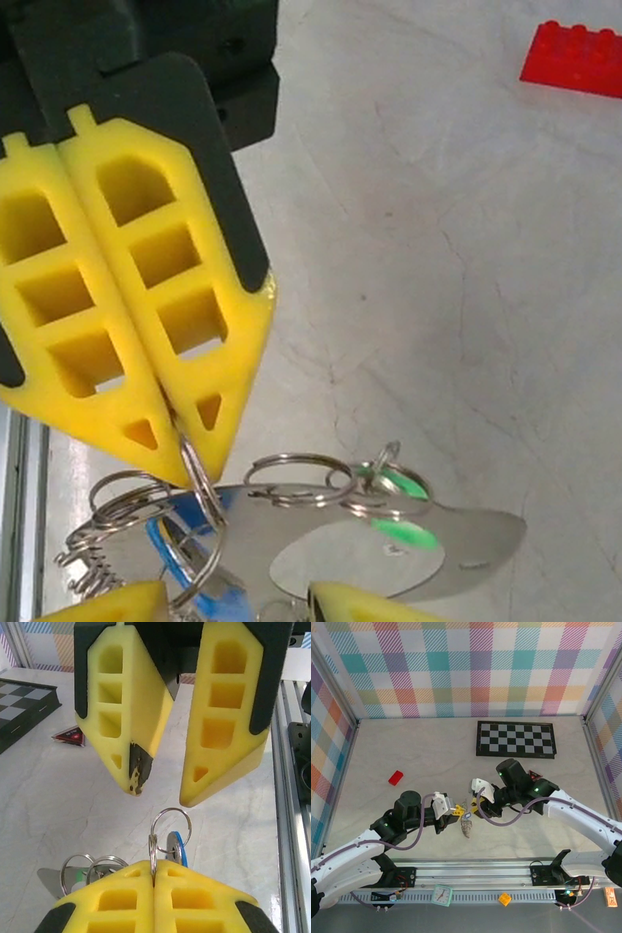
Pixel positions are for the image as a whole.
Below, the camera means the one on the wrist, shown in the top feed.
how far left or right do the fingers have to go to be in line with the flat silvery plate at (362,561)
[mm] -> To line the gripper up with the flat silvery plate at (362,561), it needs to move 58mm right.
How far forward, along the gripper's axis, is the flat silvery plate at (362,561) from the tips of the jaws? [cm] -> Looking down the gripper's axis, the fingertips are behind the flat silvery plate at (362,561) by 14.7cm.
